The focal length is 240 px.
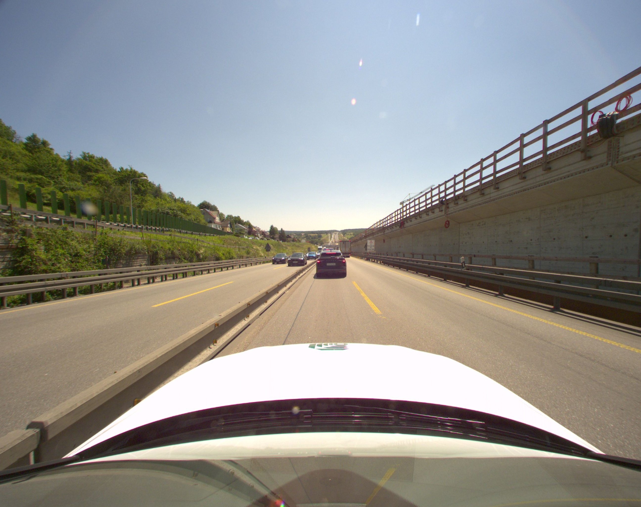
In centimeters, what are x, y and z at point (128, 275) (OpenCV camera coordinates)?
(-921, 107, 1124)

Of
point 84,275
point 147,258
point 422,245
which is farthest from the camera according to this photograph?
point 422,245

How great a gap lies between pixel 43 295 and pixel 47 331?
16.9ft

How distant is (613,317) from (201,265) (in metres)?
23.4

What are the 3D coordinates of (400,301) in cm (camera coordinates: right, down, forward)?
(228, 146, 723)

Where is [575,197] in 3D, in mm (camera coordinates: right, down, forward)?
(9365, -2011, 8951)

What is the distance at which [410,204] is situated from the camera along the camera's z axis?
79.9ft

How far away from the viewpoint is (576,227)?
9.03 meters

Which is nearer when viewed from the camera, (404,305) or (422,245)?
(404,305)

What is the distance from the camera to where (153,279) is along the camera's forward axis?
518 inches

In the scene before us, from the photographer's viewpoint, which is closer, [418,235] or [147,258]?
[147,258]

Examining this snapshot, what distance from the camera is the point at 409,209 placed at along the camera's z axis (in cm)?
2461

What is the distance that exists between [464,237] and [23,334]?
19.8 metres

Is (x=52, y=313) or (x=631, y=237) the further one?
(x=631, y=237)

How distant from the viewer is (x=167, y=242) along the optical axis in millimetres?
16741

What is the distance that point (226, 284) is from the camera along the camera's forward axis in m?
11.8

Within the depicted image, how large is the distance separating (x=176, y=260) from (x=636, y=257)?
2278cm

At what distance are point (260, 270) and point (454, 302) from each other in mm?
16743

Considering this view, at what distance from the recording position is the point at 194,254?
1964 centimetres

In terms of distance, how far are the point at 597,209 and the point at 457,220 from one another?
8742 mm

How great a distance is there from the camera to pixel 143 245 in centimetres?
1383

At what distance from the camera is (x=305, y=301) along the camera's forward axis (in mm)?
7373

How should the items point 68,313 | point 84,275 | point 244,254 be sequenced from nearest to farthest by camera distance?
point 68,313
point 84,275
point 244,254
